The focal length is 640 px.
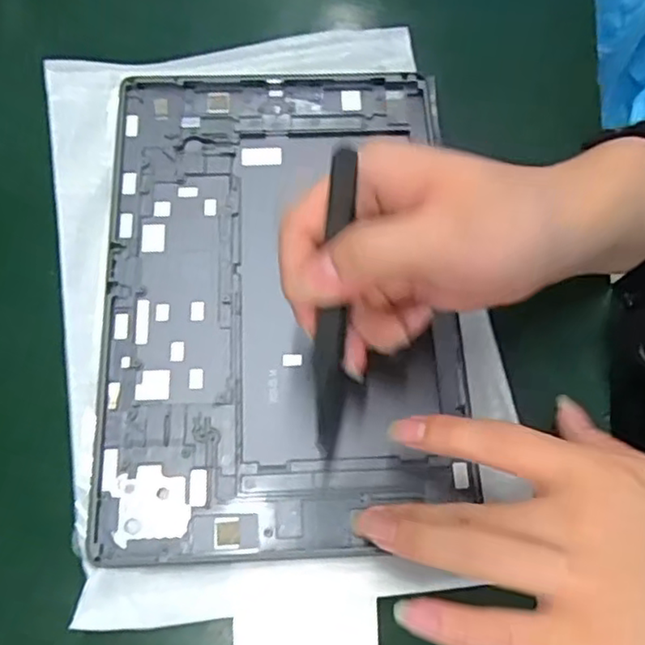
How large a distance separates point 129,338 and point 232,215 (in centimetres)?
8.2

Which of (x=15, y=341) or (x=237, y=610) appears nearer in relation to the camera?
(x=237, y=610)

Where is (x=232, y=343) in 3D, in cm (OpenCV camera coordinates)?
(-4.3, 1.0, 30.2)

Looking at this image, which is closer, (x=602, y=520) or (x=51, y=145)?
(x=602, y=520)

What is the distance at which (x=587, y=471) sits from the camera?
0.744 feet

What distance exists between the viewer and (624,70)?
2.391 ft

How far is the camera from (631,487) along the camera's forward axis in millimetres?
221

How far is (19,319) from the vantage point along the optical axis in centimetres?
30.5

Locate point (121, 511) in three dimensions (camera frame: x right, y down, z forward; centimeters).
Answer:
(-8.6, 8.1, 26.6)

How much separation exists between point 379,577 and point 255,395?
0.097 metres

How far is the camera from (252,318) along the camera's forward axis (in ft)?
1.006

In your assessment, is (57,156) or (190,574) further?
(57,156)

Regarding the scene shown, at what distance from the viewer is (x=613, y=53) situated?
0.699 meters

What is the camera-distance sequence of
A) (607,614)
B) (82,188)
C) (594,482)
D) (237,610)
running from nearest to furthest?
(607,614)
(594,482)
(237,610)
(82,188)

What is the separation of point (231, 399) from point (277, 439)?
0.029 meters

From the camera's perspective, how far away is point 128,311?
1.003 feet

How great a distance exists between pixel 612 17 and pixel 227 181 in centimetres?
53.3

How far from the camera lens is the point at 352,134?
358 mm

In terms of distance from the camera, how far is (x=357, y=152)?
238 mm

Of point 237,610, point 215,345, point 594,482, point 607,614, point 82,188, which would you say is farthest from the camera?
point 82,188

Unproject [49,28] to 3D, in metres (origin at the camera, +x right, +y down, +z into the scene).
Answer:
(-0.157, -0.167, 0.381)

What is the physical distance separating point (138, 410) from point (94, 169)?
0.133 metres

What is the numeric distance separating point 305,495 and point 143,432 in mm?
78
